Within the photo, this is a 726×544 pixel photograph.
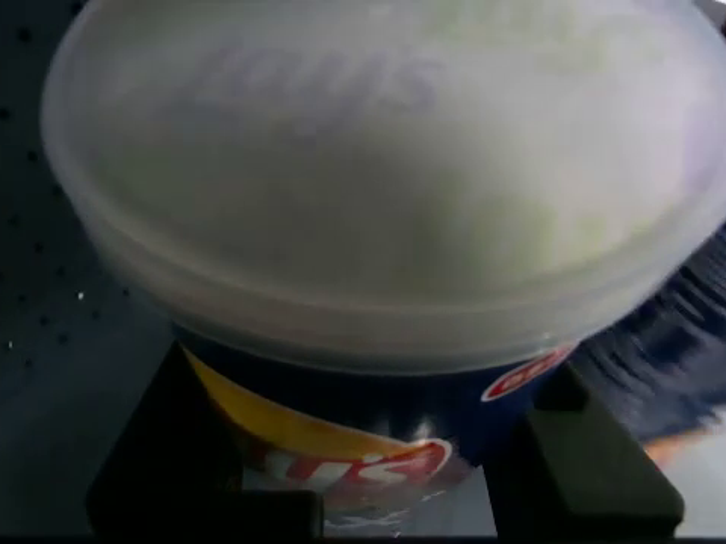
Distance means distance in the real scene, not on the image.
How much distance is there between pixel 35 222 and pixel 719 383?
1.110 ft

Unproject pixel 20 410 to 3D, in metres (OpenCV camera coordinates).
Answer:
(-0.226, 0.091, 0.302)

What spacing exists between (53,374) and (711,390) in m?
0.363

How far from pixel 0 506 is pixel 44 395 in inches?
2.74

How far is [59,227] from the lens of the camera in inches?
11.04

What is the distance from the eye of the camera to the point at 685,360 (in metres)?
0.202

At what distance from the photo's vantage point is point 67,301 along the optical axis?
0.306 meters

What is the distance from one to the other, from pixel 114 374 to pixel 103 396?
0.016 m

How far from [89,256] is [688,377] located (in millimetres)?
322

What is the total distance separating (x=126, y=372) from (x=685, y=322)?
0.310 metres

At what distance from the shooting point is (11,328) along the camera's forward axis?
28.7cm

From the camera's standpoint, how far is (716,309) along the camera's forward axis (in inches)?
7.81

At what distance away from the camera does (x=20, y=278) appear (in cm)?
27.6

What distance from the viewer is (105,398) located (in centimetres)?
30.8

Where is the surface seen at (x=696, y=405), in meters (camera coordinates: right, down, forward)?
(0.126, 0.051, 0.200)

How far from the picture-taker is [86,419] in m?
0.300

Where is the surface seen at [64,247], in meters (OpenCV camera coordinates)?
(-0.185, -0.016, 0.288)

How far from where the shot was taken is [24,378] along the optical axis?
0.309 meters
